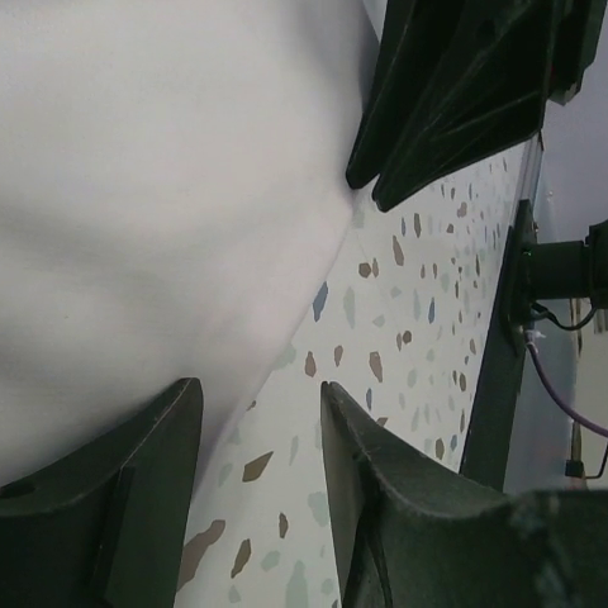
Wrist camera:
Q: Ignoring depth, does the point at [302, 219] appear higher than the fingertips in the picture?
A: yes
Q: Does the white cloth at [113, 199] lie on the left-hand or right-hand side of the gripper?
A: left
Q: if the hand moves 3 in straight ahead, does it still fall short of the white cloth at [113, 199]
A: no
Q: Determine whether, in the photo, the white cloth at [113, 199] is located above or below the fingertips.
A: above
